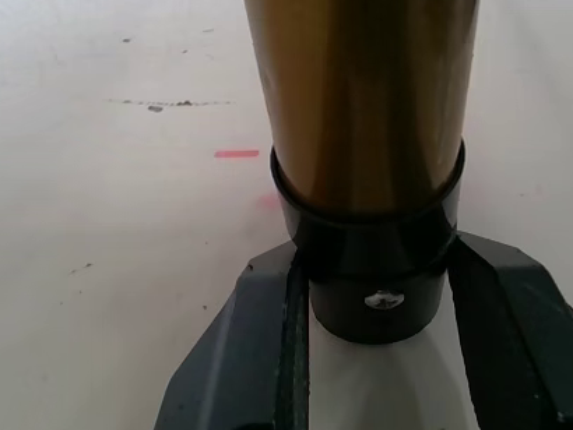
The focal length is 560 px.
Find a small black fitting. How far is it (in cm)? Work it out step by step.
Position in the image: (373, 270)
Edge pixels: (297, 249), (450, 244)
Size in the image = √((450 − 297)² + (249 − 244)²) = 153 px
Physical size ≈ 2.4 cm
Depth = focal length × physical size / size in the image = 560 × 2.4 / 153 = 8.8 cm
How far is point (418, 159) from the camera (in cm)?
7.3
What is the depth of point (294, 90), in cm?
6.8
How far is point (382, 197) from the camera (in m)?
0.076
